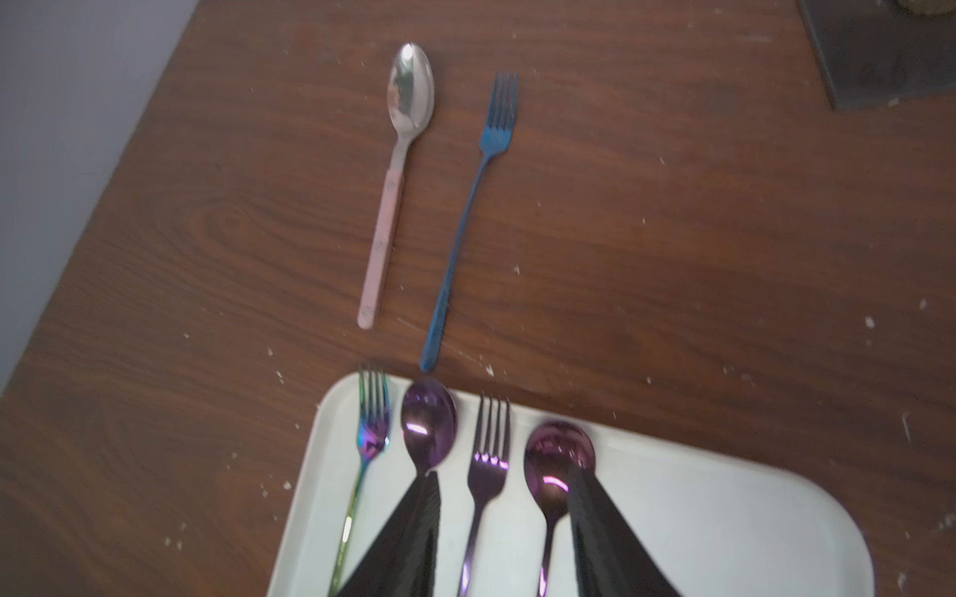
**How much higher or lower than the tool line is the tray at (742, 531), as seen by the wrist camera? Measure in millimetres. No need to be exact. Format: JSON Count down as positive.**
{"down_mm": 90}

**Does the hand's line of travel pass the purple spoon at (429, 417) at a distance of 30 millimetres or less? Format: JSON**
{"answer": false}

**Which would be closer to the fingertips, the blue fork at (499, 125) or the purple fork at (489, 458)? Format: JSON**
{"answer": "purple fork"}

**What left-right shift would put the TCP in line with the tray at (742, 531)? Measure in millimetres. No need to be exact. Format: JSON Positive means right.**
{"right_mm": 130}

